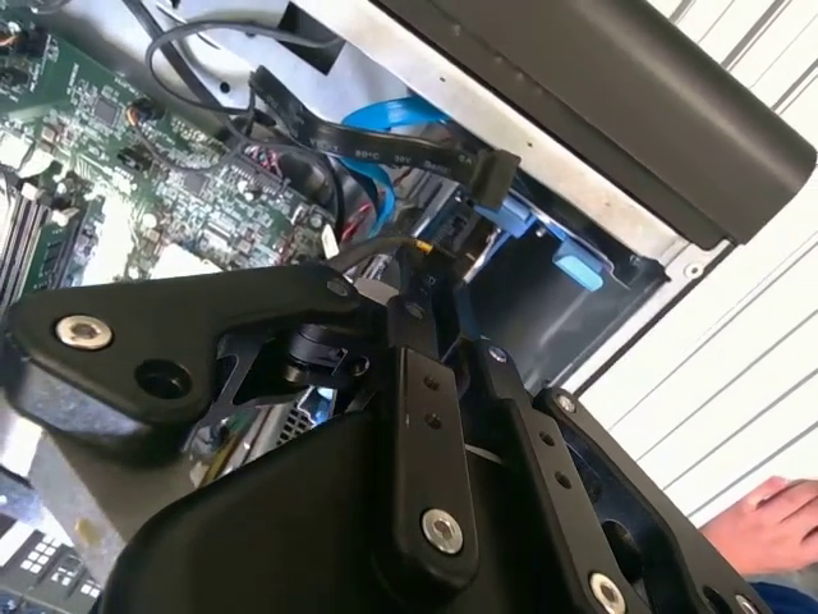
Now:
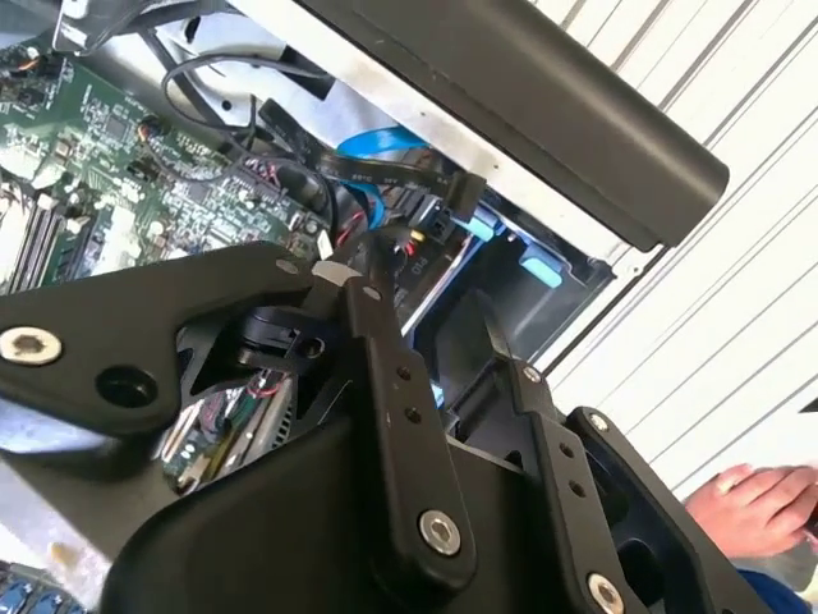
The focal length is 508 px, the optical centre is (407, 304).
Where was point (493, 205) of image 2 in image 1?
[525, 194]
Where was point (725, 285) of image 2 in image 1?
[768, 288]
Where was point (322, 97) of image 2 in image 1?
[326, 71]
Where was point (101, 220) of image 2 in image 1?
[91, 212]
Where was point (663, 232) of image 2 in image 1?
[731, 225]
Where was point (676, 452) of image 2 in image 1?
[706, 468]
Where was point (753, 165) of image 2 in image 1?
hidden
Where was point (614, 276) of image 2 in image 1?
[667, 279]
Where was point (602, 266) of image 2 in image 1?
[651, 266]
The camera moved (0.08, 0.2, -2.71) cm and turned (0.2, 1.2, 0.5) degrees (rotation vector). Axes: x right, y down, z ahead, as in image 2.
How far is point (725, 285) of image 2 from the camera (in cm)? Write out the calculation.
In image 1: (768, 288)
Lens distortion: small
With the camera's turn undone = (768, 288) rotated by (-0.2, -1.2, -0.5) degrees = (752, 287)
Shift in x = 752 - 725 = 27 px
Pixels from centre = 752 - 407 = 345 px
Depth = (focal length × move right - pixels from centre × move ahead) / shift = (508 × 0.08 - 345 × (-2.71)) / 27 = (40.64 - (-934.95)) / 27 = 975.59 / 27 = 36.1 cm
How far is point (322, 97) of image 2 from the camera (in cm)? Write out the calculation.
In image 1: (326, 71)
Lens distortion: small
With the camera's turn undone = (326, 71) rotated by (-0.2, -1.2, -0.5) degrees = (313, 73)
Shift in y = 73 - 97 = -24 px
Pixels from centre = 73 - 304 = -231 px
Depth = (focal length × move down - pixels from centre × move ahead) / shift = (508 × 0.2 - (-231) × (-2.71)) / (-24) = (101.6 - 626.01) / (-24) = -524.41 / (-24) = 21.9 cm
